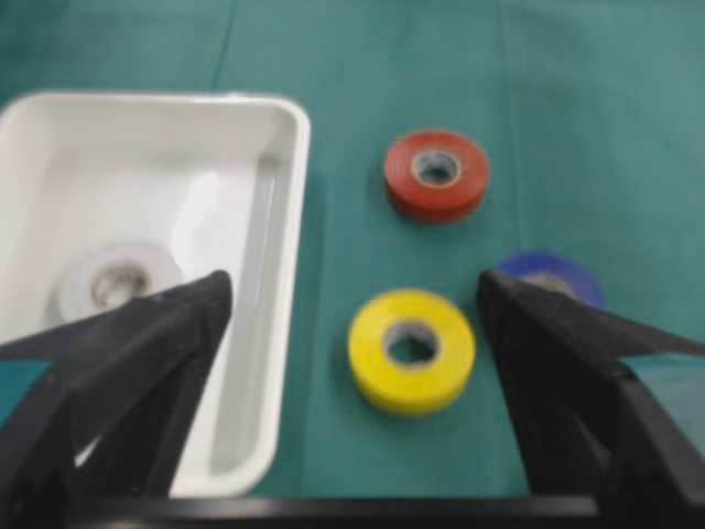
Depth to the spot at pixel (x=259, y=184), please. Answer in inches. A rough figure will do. Approx. 20 in.
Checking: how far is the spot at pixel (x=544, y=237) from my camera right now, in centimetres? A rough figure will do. Approx. 48 cm.
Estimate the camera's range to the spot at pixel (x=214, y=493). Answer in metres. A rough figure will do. Approx. 0.34 m.
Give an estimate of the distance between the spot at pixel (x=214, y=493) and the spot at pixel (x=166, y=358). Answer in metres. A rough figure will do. Approx. 0.24 m.
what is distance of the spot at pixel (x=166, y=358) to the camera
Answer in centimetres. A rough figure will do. Approx. 13 cm.
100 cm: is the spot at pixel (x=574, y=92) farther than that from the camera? No.
